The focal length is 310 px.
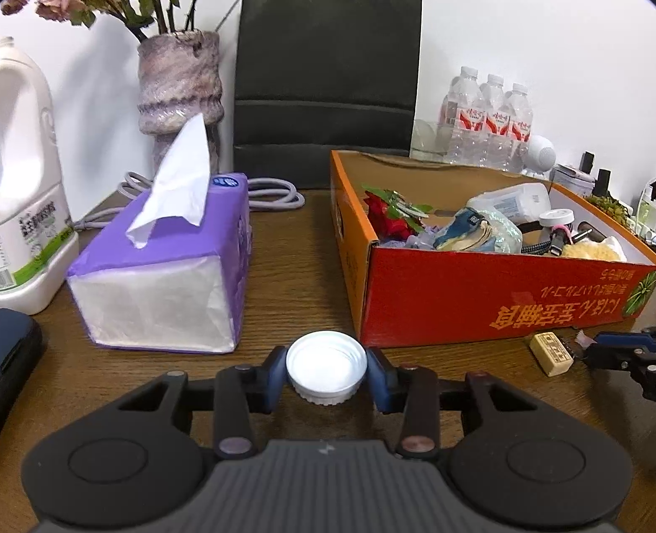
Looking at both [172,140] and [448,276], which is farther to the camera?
[172,140]

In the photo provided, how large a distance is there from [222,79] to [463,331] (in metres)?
0.46

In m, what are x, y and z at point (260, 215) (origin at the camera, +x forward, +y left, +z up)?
(0.343, 0.076, 0.058)

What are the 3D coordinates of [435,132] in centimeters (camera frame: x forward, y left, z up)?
(51.0, -19.6, 24.6)

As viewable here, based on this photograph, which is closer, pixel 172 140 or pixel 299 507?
pixel 299 507

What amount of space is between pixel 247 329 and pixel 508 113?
58.6cm

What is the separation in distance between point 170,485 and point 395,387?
7.8 cm

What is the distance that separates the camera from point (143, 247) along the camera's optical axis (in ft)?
0.45

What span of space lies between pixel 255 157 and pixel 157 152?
15.7 centimetres

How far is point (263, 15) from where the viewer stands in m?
0.30

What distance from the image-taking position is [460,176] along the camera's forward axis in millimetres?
339

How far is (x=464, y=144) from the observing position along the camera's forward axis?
494mm

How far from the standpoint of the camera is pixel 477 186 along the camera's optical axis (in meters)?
0.35

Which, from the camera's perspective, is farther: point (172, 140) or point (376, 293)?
point (172, 140)

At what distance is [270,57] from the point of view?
33.5 cm

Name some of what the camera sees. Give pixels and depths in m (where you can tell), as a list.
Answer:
- red cardboard box (497, 297): 0.164 m
- vase (181, 92): 0.332 m
- purple tissue pack (170, 268): 0.133 m
- white jug (24, 205)
- white jar lid (326, 367): 0.131 m

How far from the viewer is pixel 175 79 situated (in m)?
0.32

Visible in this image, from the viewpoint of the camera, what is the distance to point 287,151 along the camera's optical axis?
0.40 metres
